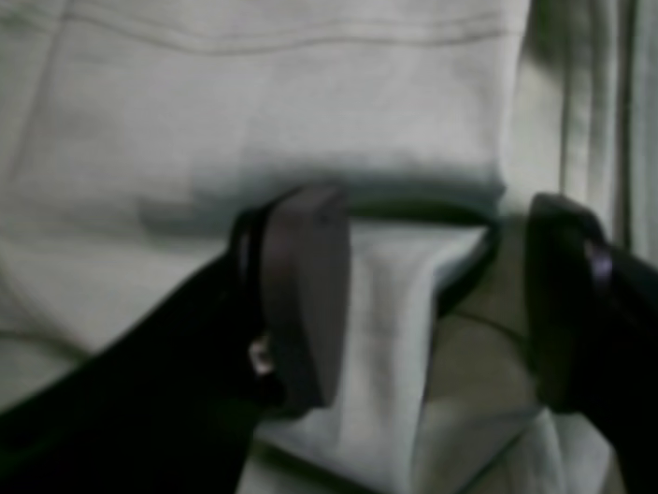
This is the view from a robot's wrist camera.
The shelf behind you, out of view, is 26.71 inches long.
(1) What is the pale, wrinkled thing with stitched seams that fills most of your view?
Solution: It is a piece of fabric, possibly a garment.
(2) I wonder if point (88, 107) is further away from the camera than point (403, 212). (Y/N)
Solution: Y
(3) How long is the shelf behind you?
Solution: 26.71 inches
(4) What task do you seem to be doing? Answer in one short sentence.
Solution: I seem to be handling a piece of cloth, perhaps to grasp or fold it.
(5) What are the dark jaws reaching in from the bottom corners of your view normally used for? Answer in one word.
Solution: Gripping
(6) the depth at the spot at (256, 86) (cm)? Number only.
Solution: 15.0
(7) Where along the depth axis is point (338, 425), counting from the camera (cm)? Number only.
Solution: 10.9
